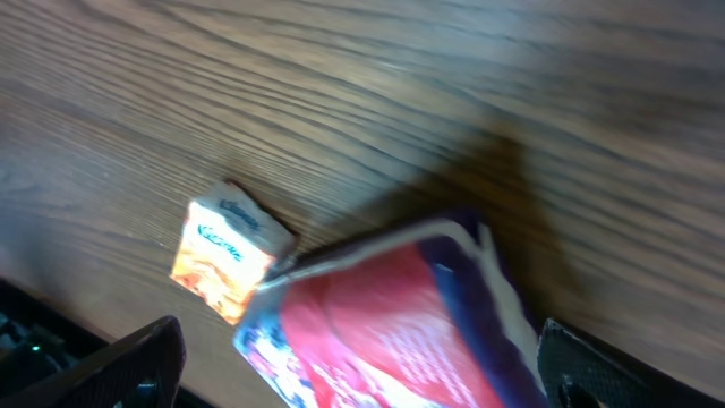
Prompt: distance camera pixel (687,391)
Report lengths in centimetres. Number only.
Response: 6

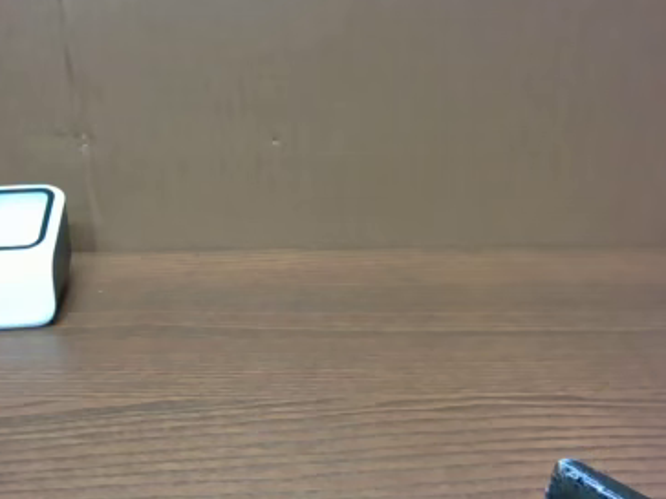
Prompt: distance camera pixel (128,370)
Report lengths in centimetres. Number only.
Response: 42

